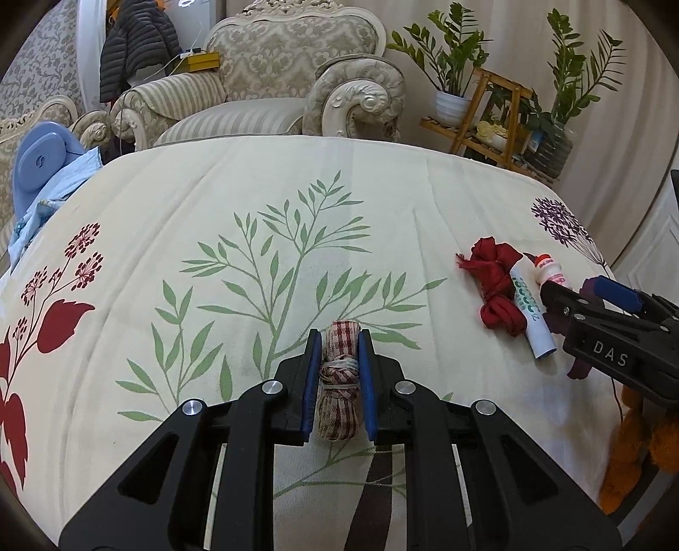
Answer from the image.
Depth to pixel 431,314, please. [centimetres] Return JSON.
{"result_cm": 14.6}
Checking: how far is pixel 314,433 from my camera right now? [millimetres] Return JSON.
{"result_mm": 101}
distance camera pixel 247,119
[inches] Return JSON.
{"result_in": 30.0}
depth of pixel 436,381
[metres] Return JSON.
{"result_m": 0.119}
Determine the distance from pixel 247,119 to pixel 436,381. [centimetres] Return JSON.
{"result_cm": 95.3}
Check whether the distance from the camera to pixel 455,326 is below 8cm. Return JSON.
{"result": false}
